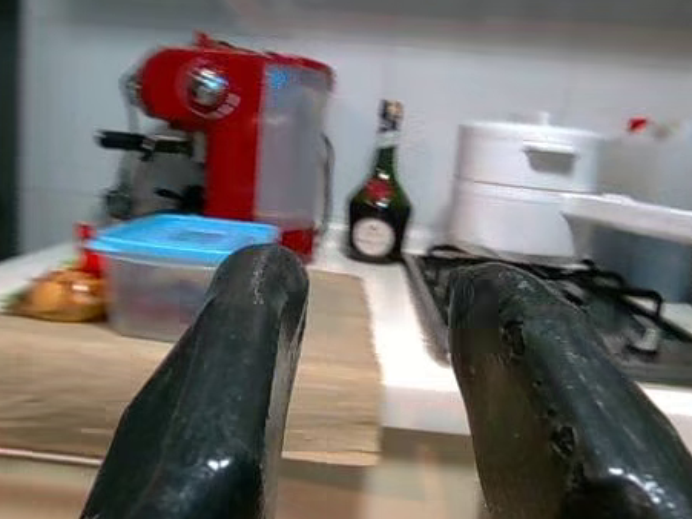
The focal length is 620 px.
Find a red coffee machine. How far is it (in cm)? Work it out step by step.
Position in the image: (253, 103)
Edge pixels: (131, 81), (322, 164)
Apparent size = √((322 - 131)² + (164 - 81)²) = 208 px
True size ≈ 28.4 cm
Depth = focal length · true size / apparent size = 620 · 28.4 / 208 = 84.7 cm
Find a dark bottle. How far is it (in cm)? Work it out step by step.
Position in the image: (379, 208)
Edge pixels: (377, 262), (383, 102)
Apparent size = √((383 - 377)² + (262 - 102)²) = 160 px
True size ≈ 23.9 cm
Depth = focal length · true size / apparent size = 620 · 23.9 / 160 = 92.6 cm
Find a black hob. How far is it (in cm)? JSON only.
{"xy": [652, 349], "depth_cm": 53.8}
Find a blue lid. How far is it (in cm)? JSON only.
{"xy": [192, 238], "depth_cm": 51.1}
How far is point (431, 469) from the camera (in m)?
0.477
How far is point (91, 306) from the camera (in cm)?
51.9
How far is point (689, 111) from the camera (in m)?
0.992
